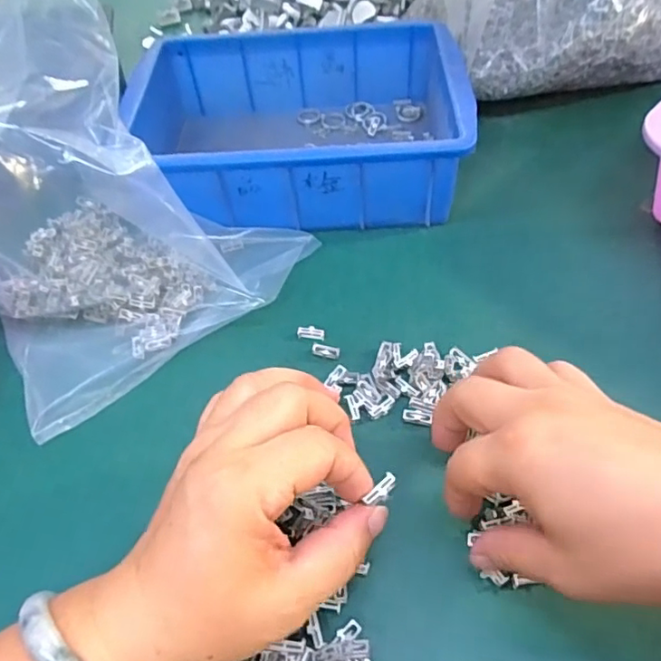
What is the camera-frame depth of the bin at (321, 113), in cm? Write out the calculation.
Edges: (124, 124), (478, 111)
Actual span across the view ≈ 27.3 cm
Span in pixels = √((478 - 124)² + (124 - 111)²) = 354 px
Focal length ≈ 550 px
Depth = focal length · actual span / span in pixels = 550 · 27.3 / 354 = 42.4 cm
